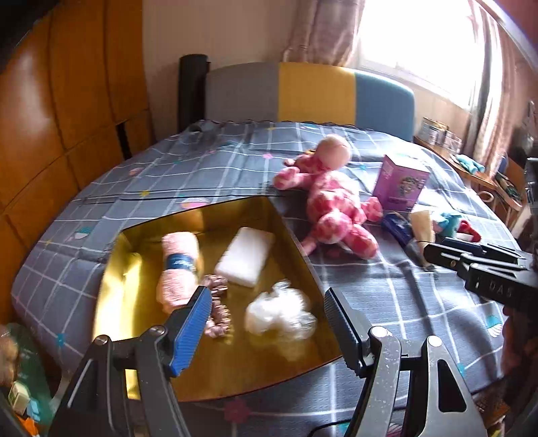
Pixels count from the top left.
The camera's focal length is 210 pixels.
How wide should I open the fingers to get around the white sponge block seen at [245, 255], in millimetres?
61 millimetres
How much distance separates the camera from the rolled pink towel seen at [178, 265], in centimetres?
25.7 centimetres
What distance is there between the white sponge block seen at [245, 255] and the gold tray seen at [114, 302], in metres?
0.216 metres
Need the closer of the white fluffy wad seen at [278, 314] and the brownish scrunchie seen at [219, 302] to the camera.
The white fluffy wad
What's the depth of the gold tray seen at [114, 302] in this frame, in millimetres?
231 millimetres
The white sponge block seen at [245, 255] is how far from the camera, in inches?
11.4 inches
